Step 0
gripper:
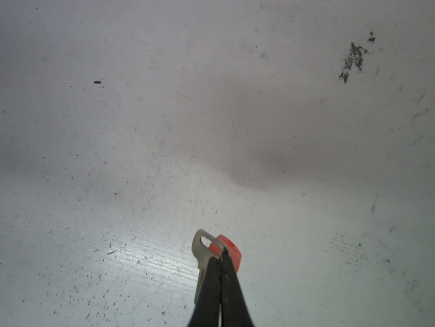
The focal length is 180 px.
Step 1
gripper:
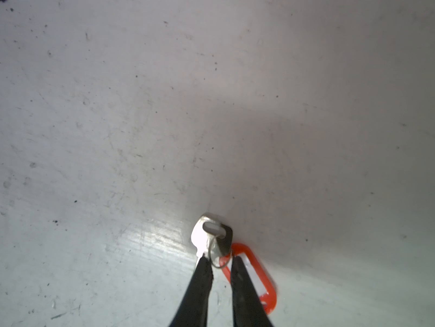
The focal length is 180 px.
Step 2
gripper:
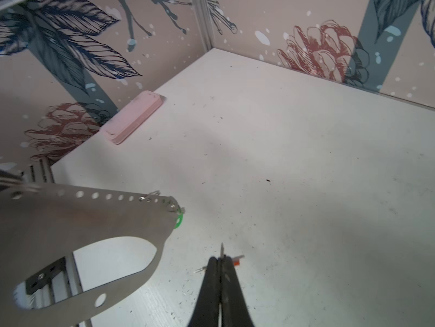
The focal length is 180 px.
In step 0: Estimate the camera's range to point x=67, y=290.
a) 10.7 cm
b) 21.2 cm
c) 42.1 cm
b
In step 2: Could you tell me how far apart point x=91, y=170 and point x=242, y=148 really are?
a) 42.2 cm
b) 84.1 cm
a
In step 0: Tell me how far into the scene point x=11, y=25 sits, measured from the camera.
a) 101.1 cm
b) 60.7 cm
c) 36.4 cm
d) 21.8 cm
d
